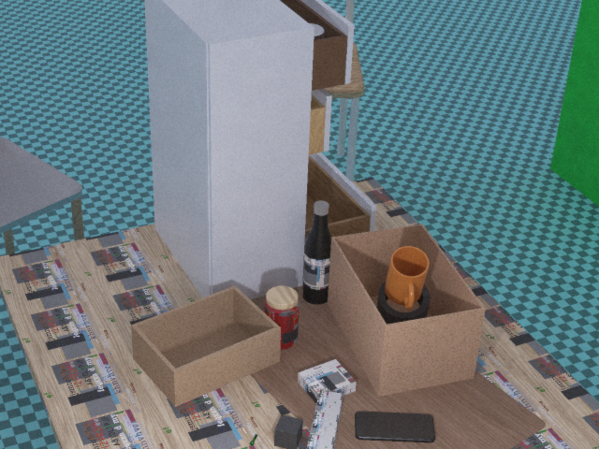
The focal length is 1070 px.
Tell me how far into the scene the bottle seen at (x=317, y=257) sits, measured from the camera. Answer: 7.2 ft
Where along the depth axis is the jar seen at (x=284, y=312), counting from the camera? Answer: 6.8 ft
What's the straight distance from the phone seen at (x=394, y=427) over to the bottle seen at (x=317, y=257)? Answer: 1.4 ft
